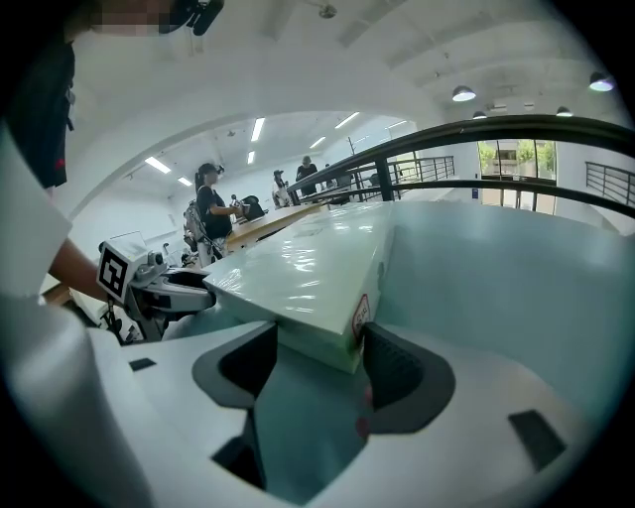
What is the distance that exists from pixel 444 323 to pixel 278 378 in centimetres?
14.7

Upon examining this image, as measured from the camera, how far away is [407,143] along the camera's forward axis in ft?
1.744

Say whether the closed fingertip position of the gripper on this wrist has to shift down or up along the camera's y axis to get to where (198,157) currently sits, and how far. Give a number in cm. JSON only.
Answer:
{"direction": "up", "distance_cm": 318.6}

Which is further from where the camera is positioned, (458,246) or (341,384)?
(458,246)

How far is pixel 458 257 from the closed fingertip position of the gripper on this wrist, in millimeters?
209

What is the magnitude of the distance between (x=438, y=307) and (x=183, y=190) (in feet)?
24.433

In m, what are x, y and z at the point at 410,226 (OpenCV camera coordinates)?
(0.201, -0.052, 0.300)

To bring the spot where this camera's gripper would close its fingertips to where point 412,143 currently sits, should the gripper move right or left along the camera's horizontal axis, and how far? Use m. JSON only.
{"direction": "right", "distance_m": 0.415}

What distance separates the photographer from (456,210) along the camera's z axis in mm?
300

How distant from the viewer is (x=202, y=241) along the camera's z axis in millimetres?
1406

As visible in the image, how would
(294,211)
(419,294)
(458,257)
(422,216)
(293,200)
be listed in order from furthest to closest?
1. (293,200)
2. (294,211)
3. (422,216)
4. (458,257)
5. (419,294)

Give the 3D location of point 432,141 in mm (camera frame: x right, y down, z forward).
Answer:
(460, -445, 445)

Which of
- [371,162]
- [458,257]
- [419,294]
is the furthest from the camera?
[371,162]

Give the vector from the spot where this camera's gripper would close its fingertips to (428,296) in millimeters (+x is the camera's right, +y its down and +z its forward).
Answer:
(118, -6, 24)

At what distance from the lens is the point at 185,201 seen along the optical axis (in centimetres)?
472.4

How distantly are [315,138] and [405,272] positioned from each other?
22.337ft

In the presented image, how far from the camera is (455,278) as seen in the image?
134 millimetres

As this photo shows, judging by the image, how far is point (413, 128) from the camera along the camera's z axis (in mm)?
3462

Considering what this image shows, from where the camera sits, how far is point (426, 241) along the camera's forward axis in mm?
226

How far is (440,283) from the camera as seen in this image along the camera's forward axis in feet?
0.457

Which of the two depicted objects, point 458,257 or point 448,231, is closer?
point 458,257

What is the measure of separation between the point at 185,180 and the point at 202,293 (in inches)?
245.44

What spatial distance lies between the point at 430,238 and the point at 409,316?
17.9cm

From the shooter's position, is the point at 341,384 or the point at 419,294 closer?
the point at 341,384

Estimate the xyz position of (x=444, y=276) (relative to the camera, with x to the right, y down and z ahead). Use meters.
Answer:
(0.146, 0.030, 0.145)

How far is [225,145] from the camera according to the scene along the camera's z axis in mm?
3984

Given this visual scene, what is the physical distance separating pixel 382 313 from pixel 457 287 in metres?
0.088
